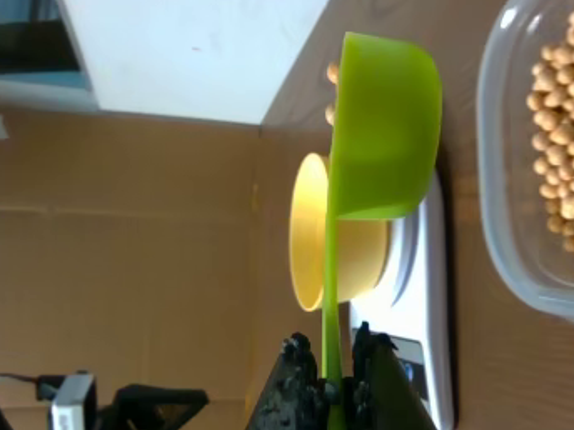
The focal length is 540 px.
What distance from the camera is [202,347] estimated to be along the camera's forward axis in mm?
1169

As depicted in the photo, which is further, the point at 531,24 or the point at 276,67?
the point at 276,67

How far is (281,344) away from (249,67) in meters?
0.479

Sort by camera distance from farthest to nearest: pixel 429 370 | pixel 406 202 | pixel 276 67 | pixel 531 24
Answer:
pixel 276 67
pixel 429 370
pixel 531 24
pixel 406 202

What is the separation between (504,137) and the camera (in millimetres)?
198

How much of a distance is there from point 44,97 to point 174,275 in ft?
1.572

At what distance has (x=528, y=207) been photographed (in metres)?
0.193

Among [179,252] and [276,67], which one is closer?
[276,67]

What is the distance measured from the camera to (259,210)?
1.196m

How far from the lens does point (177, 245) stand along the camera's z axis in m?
1.190

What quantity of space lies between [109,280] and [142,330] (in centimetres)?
12.5

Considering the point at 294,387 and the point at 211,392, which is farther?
the point at 211,392

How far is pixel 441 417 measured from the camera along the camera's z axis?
0.345m

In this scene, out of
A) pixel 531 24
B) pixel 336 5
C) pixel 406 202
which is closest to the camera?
pixel 406 202

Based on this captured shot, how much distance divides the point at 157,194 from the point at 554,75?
108.1 centimetres

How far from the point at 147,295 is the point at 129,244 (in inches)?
4.57

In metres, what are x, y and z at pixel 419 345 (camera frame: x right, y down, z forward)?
(0.089, 0.087, 0.359)

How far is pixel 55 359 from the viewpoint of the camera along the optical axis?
1108 millimetres

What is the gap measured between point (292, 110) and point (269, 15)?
0.183 metres

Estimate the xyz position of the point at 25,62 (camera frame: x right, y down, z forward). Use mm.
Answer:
(-531, -312, 1123)

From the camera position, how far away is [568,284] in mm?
166

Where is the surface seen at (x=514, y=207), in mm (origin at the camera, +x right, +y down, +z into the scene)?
(84, -3, 194)

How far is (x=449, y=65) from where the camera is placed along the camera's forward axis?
1.251 ft
